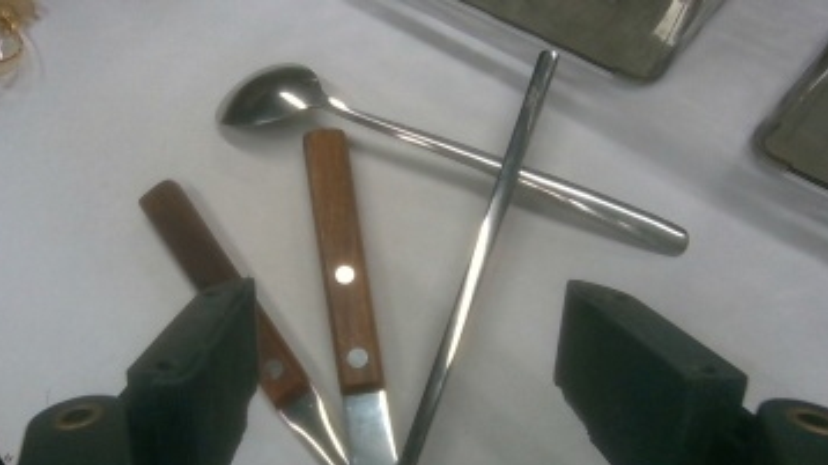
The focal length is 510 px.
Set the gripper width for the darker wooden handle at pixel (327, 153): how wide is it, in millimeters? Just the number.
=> 14
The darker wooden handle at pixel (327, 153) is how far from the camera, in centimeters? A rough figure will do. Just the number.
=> 18
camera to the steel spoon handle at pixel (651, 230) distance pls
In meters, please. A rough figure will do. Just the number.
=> 0.16
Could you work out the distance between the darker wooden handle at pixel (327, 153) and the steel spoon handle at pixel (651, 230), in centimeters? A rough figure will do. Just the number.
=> 11
